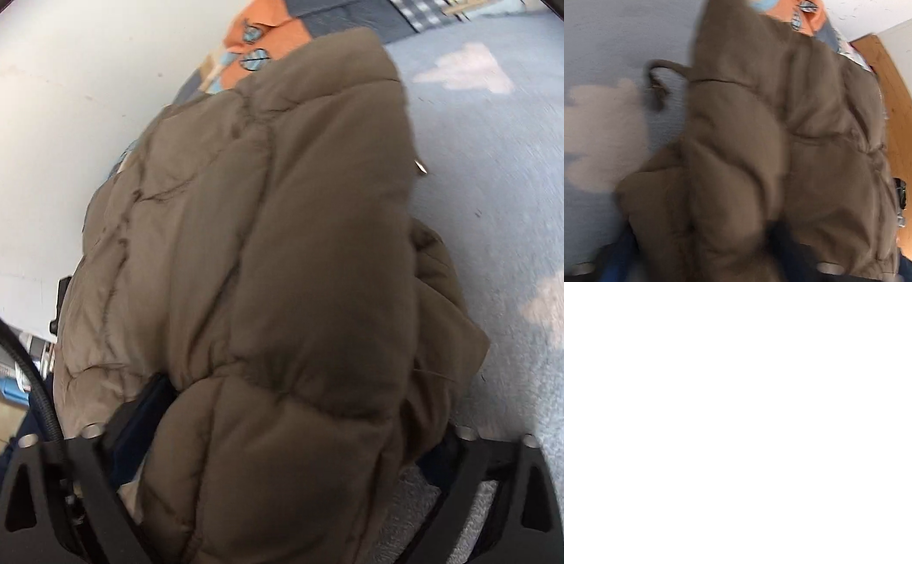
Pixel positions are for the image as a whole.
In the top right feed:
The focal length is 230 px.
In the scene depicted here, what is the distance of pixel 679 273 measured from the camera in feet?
0.29

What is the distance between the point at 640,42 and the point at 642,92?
0.05 metres

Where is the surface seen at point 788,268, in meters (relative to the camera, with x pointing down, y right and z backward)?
(0.050, 0.022, -0.079)

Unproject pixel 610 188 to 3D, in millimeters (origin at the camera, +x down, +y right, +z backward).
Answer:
(24, -65, -101)

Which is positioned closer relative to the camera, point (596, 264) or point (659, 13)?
point (596, 264)

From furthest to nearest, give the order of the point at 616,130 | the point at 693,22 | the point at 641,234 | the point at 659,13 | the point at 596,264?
the point at 693,22, the point at 659,13, the point at 616,130, the point at 641,234, the point at 596,264

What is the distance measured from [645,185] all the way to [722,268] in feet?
0.18

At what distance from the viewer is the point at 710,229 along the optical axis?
0.08 metres

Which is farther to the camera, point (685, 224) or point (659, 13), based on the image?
point (659, 13)

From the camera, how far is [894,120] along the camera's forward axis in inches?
41.35

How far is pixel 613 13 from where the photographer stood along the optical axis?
0.15 m

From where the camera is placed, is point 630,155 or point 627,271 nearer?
point 627,271

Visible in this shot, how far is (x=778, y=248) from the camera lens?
0.09 m

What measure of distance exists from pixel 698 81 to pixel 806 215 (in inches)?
3.28

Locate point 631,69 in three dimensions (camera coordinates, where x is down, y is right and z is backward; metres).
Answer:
(-0.053, -0.074, -0.143)

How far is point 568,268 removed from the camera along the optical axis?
0.07 m

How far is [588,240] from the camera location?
0.266 feet

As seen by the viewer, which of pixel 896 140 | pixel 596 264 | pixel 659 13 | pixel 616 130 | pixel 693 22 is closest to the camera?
pixel 596 264

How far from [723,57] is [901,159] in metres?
1.30

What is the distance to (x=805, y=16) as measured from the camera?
0.45 metres

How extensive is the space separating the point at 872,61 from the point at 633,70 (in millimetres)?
1425

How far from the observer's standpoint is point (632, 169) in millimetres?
117

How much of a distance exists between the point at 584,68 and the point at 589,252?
0.11 m
